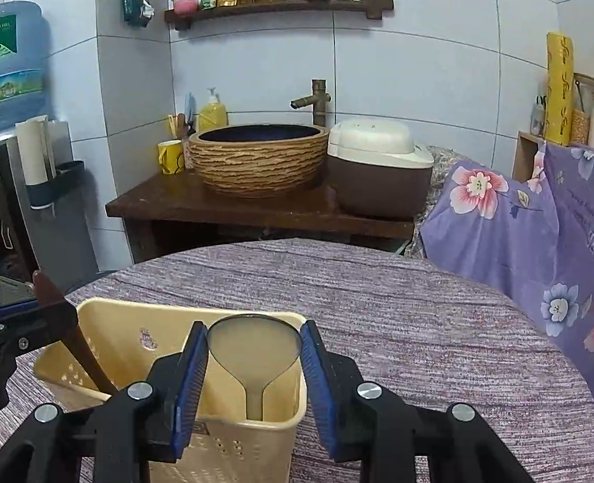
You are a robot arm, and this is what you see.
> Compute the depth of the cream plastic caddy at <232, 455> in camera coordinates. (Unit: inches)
5.2in.
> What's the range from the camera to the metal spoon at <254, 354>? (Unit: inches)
4.8in.
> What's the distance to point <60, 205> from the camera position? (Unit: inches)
29.7in.
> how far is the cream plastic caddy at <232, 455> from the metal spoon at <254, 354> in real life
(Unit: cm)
6.3cm.
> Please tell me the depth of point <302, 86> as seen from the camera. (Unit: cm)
99.2cm.
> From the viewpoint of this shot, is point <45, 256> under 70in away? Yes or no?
Yes.
